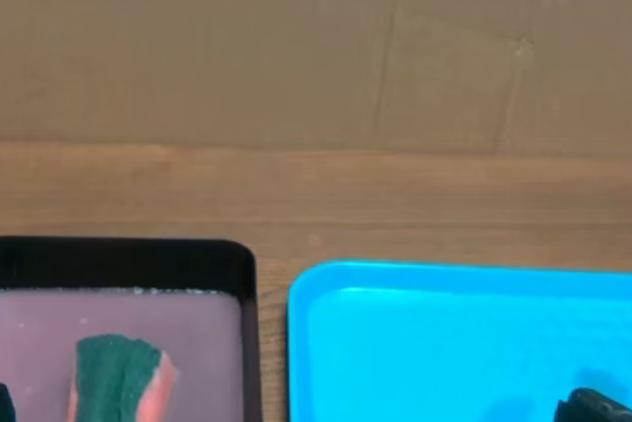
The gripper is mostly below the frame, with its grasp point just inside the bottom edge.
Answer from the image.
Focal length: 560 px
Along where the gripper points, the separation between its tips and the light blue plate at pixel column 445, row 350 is 20.7 cm.
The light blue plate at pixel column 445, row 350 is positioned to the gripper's right.
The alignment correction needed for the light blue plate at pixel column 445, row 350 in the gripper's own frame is 9.9 cm right and 15.8 cm down.
